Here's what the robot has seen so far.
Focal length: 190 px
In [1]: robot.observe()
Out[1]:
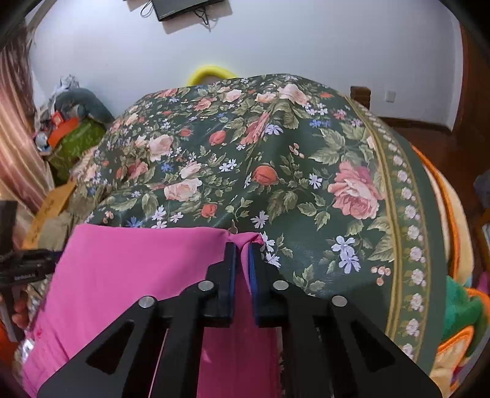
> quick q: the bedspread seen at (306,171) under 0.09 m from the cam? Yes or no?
no
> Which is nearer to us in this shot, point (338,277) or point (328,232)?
point (338,277)
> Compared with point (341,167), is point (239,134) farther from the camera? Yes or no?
yes
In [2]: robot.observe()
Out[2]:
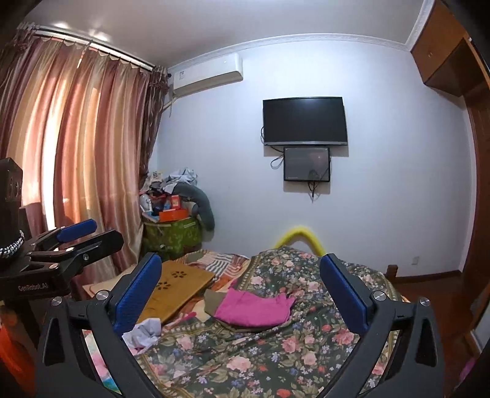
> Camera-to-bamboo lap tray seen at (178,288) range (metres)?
0.774
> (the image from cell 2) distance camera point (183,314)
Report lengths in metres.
0.626
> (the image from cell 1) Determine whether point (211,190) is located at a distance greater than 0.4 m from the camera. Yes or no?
no
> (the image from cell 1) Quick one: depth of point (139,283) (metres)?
0.113
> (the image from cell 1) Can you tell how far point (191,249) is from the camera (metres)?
0.121
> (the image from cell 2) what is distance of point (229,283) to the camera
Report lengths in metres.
0.855
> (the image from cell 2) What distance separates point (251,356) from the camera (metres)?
0.346
